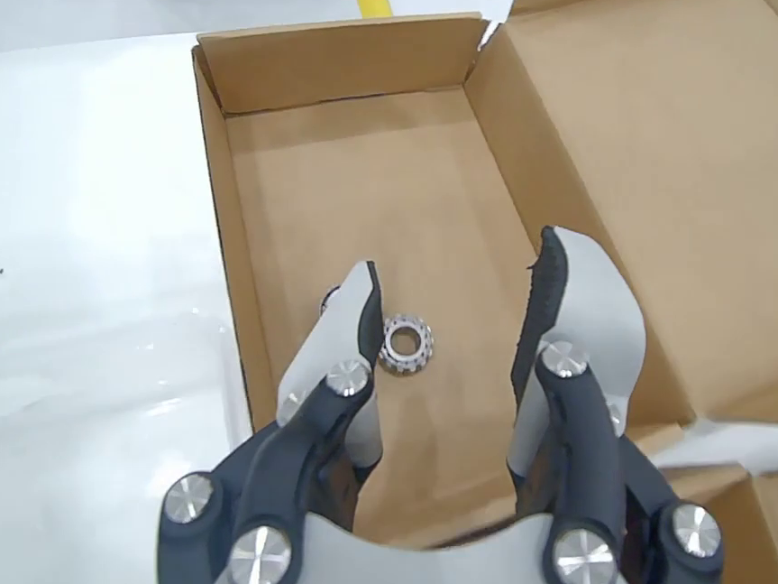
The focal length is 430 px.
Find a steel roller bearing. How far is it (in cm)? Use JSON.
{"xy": [394, 360], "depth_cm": 26.3}
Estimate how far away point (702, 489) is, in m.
0.205
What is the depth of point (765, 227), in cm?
25.3
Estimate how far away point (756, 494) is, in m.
0.204
